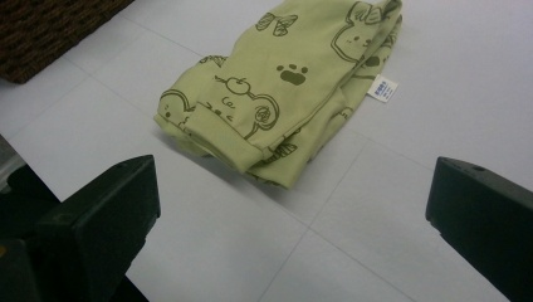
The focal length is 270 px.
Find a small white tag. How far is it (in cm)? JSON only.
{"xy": [384, 87], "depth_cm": 25.4}
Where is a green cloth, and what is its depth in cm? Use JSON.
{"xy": [254, 108], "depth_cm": 22.2}
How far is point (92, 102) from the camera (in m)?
0.295
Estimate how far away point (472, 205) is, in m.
0.074
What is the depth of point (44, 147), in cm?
27.2
